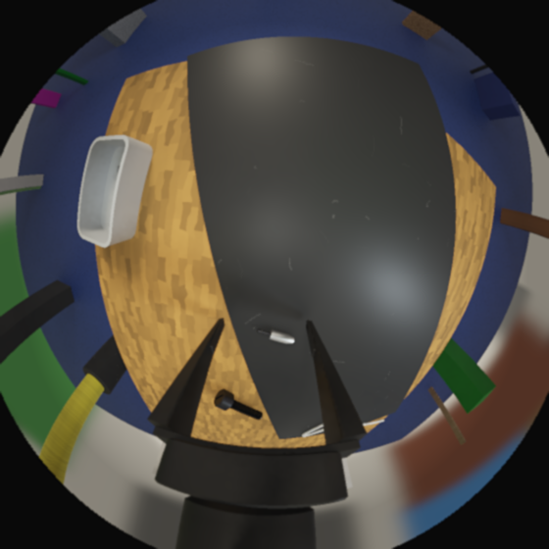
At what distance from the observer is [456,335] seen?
1.36 m

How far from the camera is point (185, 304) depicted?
0.17m

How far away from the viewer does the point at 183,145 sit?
0.12 m

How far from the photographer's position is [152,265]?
15.9 cm

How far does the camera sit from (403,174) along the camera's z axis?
129 millimetres

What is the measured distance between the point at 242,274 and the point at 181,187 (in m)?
0.10

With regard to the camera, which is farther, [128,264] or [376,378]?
[376,378]

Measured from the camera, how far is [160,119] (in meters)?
0.11

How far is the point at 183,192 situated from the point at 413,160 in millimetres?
221

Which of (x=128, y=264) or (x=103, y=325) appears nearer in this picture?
(x=128, y=264)

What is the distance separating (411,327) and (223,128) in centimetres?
30.4

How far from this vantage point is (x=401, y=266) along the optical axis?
16.2cm

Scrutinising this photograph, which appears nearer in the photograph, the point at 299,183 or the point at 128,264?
the point at 299,183

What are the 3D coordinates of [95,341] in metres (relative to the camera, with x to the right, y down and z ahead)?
(-2.063, 0.775, 1.321)

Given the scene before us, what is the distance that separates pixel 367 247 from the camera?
15.5 cm

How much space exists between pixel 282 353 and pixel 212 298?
99 millimetres

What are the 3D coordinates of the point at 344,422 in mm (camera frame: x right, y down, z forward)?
(34, 72, 66)

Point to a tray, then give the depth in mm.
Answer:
(104, 189), 124 mm

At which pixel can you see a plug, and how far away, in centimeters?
(277, 336), 17.6 centimeters

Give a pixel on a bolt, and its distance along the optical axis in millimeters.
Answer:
(229, 402), 202 millimeters
